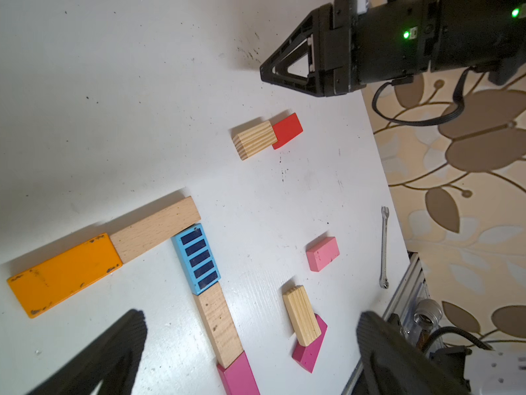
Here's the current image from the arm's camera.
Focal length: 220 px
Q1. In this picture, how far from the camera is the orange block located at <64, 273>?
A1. About 6.0 inches.

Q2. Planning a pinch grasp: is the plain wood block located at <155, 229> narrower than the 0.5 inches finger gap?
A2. No.

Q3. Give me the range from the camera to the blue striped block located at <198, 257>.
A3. About 8.3 inches.

